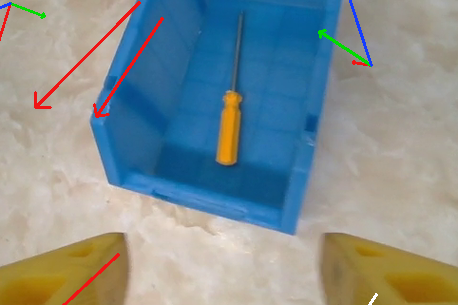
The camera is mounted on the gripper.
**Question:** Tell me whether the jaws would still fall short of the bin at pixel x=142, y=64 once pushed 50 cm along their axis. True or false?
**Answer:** false

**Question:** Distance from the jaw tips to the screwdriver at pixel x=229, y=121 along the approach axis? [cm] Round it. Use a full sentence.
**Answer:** In the gripper's forward direction, the gap from the tips to the screwdriver at pixel x=229, y=121 measures 23 cm.

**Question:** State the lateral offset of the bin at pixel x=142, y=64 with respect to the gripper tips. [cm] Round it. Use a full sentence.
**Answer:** For the fingers to line up with the bin at pixel x=142, y=64, the hand should shift 6 cm to the left.

